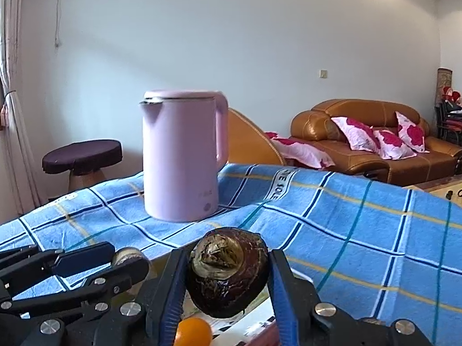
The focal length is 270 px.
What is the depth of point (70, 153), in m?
1.683
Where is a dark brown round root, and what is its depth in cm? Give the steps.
Position in the image: (227, 268)
Opposite edges: (189, 263), (265, 283)
Size in pixels = sqrt((265 - 189)^2 + (283 - 263)^2) = 79 px
Real size ≈ 3.2 cm
Depth = focal length * real size / size in pixels = 270 * 3.2 / 79 = 10.9 cm
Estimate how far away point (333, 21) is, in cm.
236.2
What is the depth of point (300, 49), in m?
2.371
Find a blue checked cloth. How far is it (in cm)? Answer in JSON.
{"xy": [411, 242], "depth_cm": 33.3}
